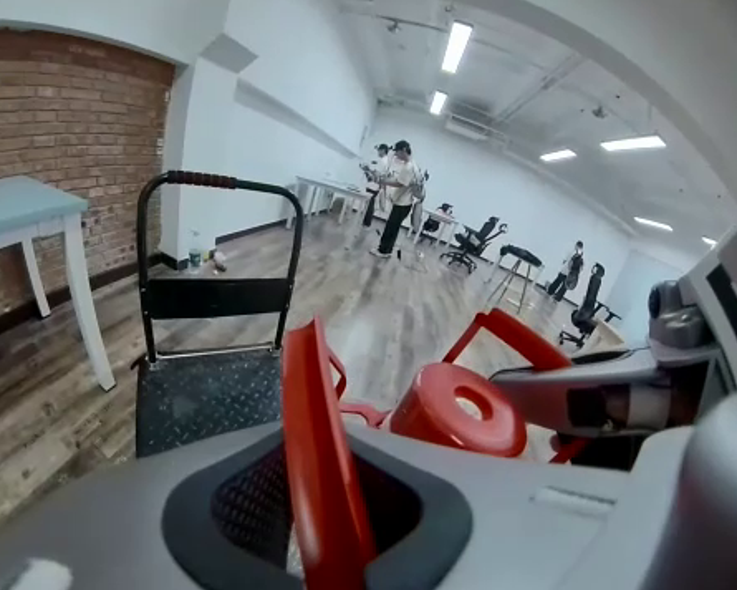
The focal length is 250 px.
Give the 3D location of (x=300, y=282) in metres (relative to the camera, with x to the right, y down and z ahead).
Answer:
(-0.544, -0.102, 1.950)

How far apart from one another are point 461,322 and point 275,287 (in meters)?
2.018

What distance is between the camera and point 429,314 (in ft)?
7.564

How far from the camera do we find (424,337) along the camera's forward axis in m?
1.892

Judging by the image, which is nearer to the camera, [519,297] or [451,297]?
[451,297]

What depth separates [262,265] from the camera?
6.427 feet

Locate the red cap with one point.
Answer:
(459,413)

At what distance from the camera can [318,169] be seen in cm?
379.3

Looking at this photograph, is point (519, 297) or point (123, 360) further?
point (519, 297)

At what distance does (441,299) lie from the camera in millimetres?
2770

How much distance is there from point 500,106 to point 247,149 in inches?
203.13

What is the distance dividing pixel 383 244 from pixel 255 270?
6.619 feet

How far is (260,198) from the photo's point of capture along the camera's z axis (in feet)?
8.030

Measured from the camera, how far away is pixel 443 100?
391.1 centimetres

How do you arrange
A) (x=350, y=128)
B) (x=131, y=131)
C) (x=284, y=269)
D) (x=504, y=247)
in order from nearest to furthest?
(x=131, y=131), (x=284, y=269), (x=504, y=247), (x=350, y=128)

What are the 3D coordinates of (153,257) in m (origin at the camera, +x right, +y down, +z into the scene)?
(-1.505, -0.281, 1.326)

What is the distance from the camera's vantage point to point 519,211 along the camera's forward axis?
5.641m

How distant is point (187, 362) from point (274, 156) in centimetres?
246.7
